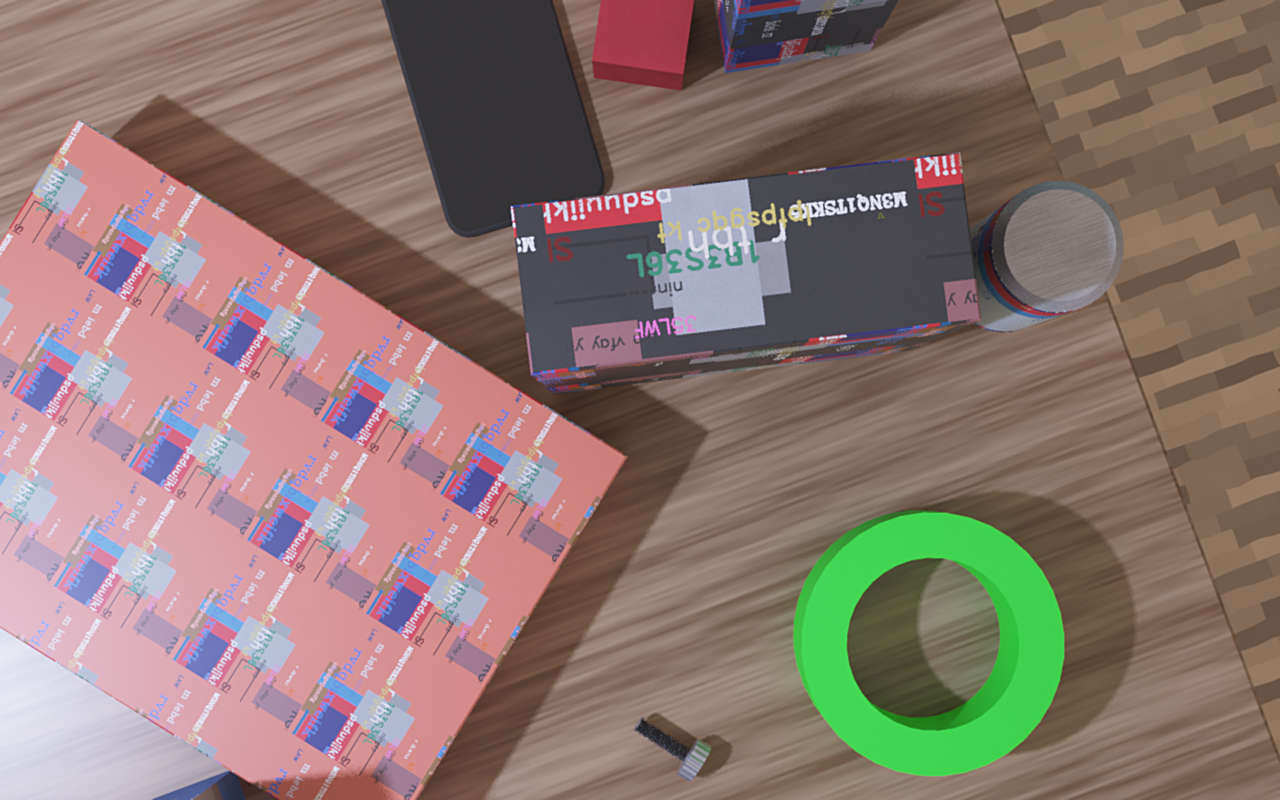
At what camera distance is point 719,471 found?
964 millimetres

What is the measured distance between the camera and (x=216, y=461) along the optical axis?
0.907m

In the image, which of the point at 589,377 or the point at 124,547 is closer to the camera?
the point at 589,377

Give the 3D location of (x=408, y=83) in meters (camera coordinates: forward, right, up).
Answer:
(0.961, -0.107, 0.146)

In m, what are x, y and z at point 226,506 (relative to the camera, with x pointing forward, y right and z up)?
(0.907, -0.180, -0.046)

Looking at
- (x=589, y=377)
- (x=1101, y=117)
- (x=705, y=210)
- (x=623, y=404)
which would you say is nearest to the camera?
(x=705, y=210)

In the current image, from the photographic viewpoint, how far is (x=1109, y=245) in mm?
833

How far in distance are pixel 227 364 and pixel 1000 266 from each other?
33.6cm

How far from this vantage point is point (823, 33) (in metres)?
0.910

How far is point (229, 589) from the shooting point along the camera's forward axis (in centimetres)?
90.6

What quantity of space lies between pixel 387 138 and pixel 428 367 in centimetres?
12.6

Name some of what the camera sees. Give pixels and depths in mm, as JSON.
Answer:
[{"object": "can", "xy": [1044, 255], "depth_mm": 832}, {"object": "box", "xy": [745, 273], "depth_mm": 766}]

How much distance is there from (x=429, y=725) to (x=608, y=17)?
0.323 m

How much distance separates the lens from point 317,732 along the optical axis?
0.904 metres

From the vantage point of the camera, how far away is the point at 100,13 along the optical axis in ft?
3.183

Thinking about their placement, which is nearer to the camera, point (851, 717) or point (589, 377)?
point (589, 377)

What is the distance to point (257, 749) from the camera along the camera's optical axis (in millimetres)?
903

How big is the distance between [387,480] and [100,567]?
131 mm
